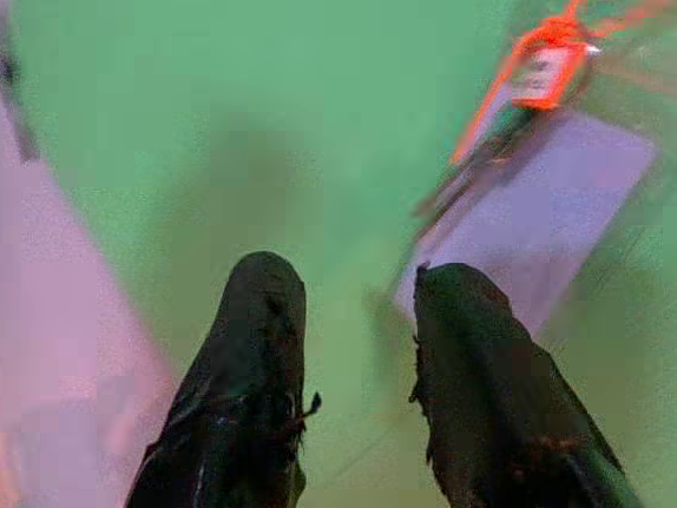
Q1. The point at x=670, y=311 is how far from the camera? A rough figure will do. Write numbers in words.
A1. eleven centimetres

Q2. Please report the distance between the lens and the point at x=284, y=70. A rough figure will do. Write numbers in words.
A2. eighteen centimetres

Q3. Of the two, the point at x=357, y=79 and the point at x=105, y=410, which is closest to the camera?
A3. the point at x=357, y=79

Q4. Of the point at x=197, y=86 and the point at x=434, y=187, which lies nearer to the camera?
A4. the point at x=434, y=187

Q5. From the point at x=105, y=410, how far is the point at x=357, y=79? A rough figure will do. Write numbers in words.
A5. thirty-one centimetres

